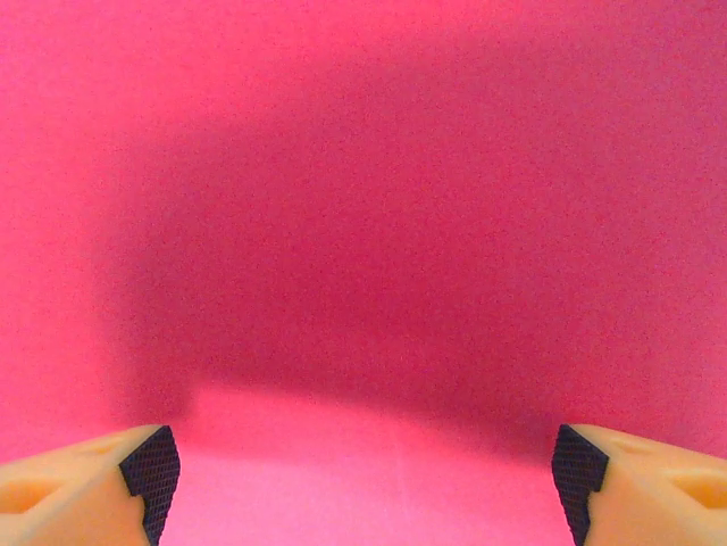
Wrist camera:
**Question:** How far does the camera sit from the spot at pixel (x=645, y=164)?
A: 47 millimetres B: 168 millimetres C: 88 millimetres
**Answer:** C

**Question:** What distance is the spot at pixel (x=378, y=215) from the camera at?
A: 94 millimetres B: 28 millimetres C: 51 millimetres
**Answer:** A

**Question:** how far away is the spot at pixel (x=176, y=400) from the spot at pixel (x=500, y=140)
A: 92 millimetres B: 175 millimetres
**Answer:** A

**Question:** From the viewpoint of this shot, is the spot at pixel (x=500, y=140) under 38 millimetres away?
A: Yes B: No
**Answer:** B

